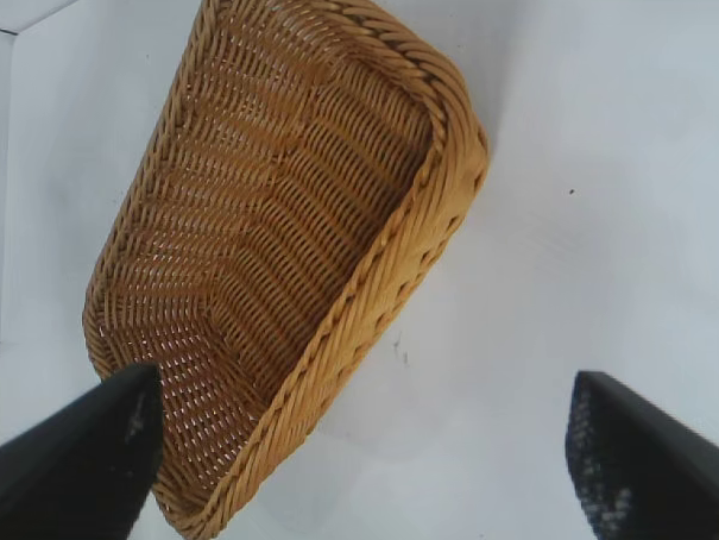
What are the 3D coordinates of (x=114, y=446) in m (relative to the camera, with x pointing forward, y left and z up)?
(0.099, 0.039, -0.028)

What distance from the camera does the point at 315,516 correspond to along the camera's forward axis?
14.62 inches

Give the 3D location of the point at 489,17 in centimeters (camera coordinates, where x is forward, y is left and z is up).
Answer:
(31.6, -6.8, 13.2)

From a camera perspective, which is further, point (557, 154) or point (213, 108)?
point (213, 108)

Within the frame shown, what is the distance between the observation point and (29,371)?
610 mm

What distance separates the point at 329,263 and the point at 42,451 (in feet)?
0.946

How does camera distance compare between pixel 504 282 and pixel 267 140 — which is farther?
pixel 267 140

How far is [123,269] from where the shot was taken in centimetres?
39.5

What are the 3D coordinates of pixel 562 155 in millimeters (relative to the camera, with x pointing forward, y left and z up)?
(288, -97, 55)

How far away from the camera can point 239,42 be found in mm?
356

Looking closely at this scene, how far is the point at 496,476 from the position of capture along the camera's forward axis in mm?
301

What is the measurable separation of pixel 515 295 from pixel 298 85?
0.619 feet

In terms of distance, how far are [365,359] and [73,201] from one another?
367mm

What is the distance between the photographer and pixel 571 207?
28.4 centimetres

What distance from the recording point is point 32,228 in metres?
0.621

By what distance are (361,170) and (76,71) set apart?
14.75 inches

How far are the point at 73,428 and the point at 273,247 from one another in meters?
0.313

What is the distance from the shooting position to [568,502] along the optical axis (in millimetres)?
279

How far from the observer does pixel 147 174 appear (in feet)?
1.216

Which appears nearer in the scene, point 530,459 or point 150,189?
point 530,459

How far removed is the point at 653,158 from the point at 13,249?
2.037ft
